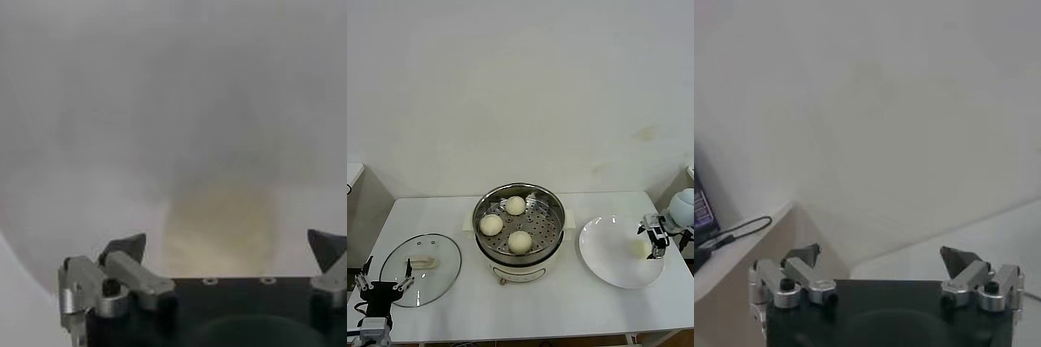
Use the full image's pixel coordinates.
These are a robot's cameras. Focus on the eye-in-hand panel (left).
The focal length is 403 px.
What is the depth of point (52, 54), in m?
0.25
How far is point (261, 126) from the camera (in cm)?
28.9
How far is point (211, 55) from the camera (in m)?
0.28
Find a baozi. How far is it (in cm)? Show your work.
Position in the image: (221, 226)
Endpoints: (166, 225), (276, 225)
Apparent size = 276 - 166 = 110 px
Real size ≈ 8.1 cm
Distance from the camera = focal length * real size / apparent size = 403 * 8.1 / 110 = 29.7 cm
